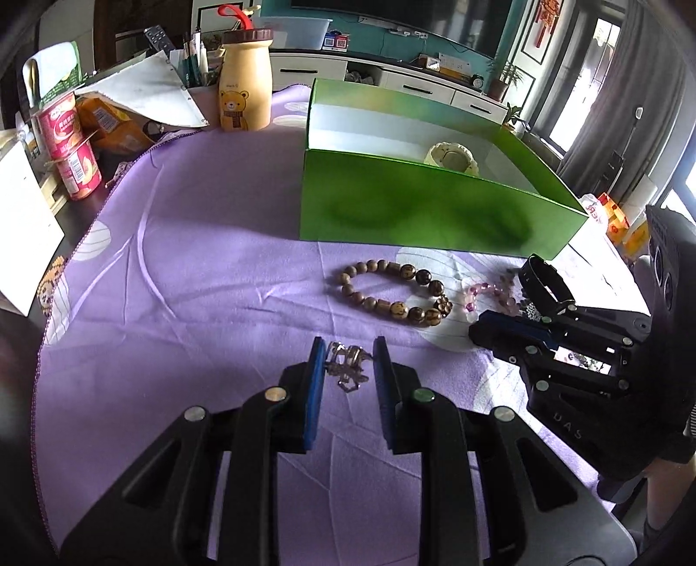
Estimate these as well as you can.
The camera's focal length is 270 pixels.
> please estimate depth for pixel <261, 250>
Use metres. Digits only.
0.18
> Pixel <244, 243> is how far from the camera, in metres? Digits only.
0.18
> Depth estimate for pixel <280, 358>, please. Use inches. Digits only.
5
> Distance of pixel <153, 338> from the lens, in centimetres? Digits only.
12
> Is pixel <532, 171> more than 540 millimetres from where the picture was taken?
nope
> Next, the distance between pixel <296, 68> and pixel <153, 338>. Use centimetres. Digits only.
179
